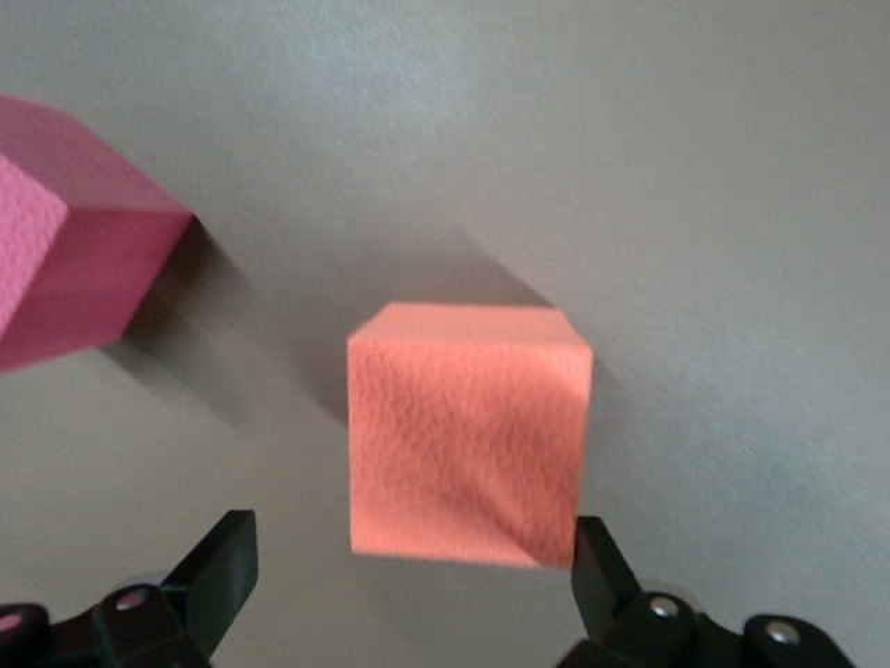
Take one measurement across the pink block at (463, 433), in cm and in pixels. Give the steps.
True size ~ 5.8 cm
Endpoints: (349, 430), (582, 438)
Size in the image = sqrt((582 - 349)**2 + (438 - 430)**2) = 233 px
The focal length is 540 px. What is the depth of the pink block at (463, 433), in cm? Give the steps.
Depth = focal length * true size / size in the image = 540 * 5.8 / 233 = 13.4 cm
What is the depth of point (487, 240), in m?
0.185
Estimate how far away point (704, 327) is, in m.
0.185
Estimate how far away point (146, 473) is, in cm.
21.6
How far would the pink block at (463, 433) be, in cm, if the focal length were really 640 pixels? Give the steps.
Depth = focal length * true size / size in the image = 640 * 5.8 / 233 = 15.9 cm
